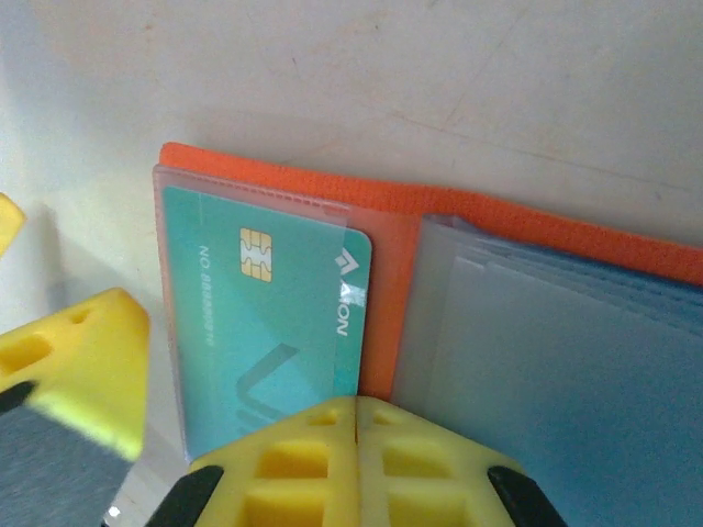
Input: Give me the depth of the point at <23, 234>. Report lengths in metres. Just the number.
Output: 0.211
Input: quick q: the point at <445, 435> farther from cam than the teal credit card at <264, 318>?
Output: No.
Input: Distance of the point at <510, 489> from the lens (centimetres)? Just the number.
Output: 5.9
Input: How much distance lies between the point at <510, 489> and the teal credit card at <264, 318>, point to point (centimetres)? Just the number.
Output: 6.0
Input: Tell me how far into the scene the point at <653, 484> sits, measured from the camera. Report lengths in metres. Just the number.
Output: 0.067
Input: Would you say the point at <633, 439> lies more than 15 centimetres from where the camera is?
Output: No.
